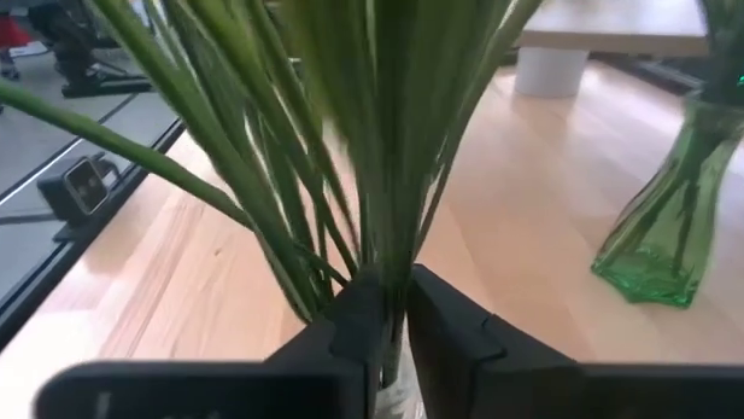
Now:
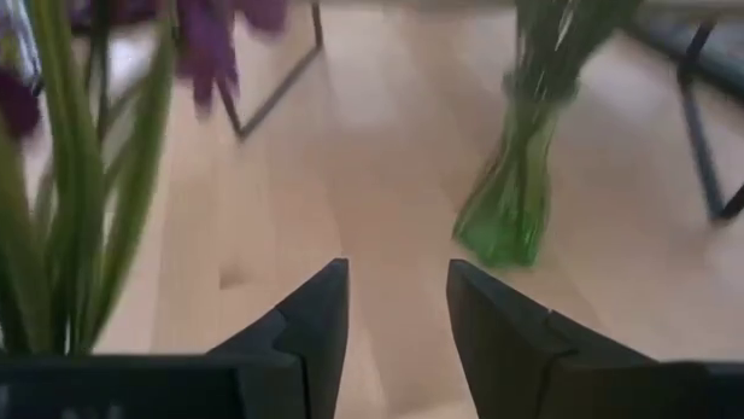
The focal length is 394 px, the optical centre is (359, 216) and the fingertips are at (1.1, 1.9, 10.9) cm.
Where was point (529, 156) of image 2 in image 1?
[703, 175]
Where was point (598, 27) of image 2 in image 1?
out of view
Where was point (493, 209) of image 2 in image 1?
[644, 237]
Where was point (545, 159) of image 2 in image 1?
[719, 179]
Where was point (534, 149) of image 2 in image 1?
[709, 167]
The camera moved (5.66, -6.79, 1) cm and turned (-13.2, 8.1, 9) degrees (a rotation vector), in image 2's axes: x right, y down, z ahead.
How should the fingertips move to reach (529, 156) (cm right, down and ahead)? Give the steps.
In image 1: (703, 175)
Lens distortion: small
Without the rotation = (703, 175) rotated by (13.2, -8.1, -9) degrees = (616, 41)
Parallax in y = 41 − 156 = -115 px
Pixels from centre = 41 − 216 = -175 px
Depth = (focal length × move down − pixels from centre × move ahead) ÷ parallax = (394 × (-6.79) − (-175) × 1) ÷ (-115) = (-2675.26 − (-175)) ÷ (-115) = -2500.26 ÷ (-115) = 21.7 cm
Right of the camera = (x − centre x) × depth ÷ focal length = (529 − 359) × 21.7 ÷ 394 = 9.4 cm
Down from the camera = (y − centre y) × depth ÷ focal length = (156 − 216) × 21.7 ÷ 394 = -3.3 cm
From the fingertips = (right, down, depth) − fingertips = (9.4, -3.3, 21.7) − (1.1, 1.9, 10.9) = (8.3, -5.2, 10.8) cm
Would closing now pinch that exact spot? no
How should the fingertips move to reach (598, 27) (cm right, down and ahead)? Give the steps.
In image 1: out of view, so can't triangulate
Depth ≈ 16.5 cm
Right of the camera ≈ 10.2 cm
Down from the camera ≈ -8.0 cm
From the fingertips = (right, down, depth) − fingertips = (10.2, -8.0, 16.5) − (1.1, 1.9, 10.9) = (9.1, -9.9, 5.6) cm
Would closing now pinch that exact spot? no
